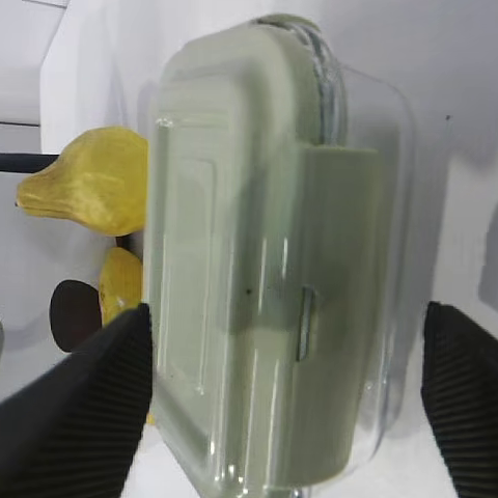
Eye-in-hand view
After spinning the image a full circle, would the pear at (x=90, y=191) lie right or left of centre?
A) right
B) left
B
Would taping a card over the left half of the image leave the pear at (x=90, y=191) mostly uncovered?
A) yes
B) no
B
